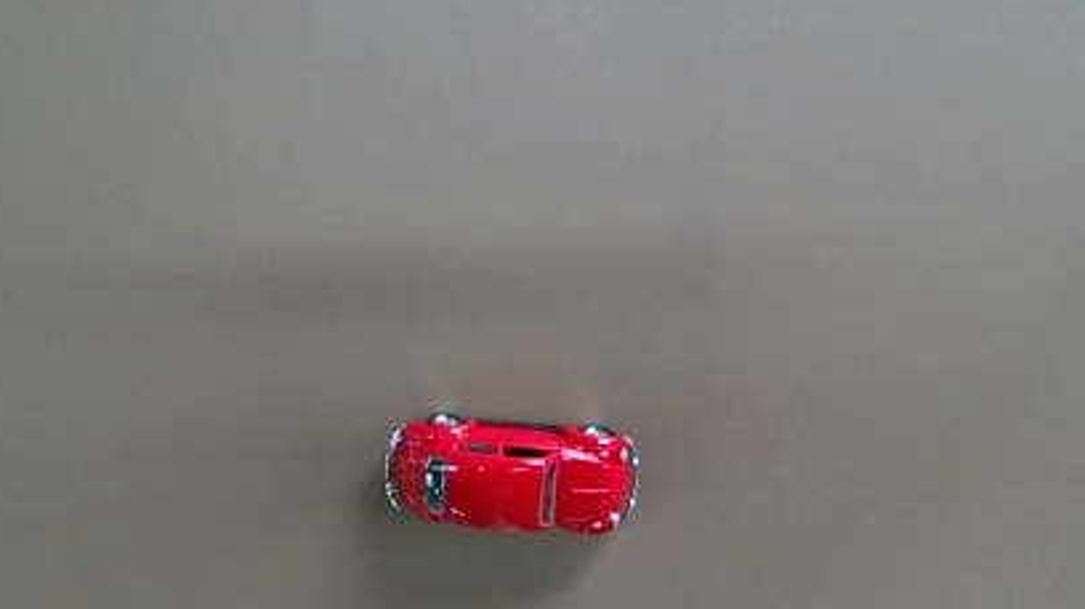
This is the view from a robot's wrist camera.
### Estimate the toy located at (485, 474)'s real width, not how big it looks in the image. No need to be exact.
4 cm

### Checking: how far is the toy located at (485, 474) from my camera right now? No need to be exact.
44 cm

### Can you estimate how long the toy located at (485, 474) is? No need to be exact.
11 cm

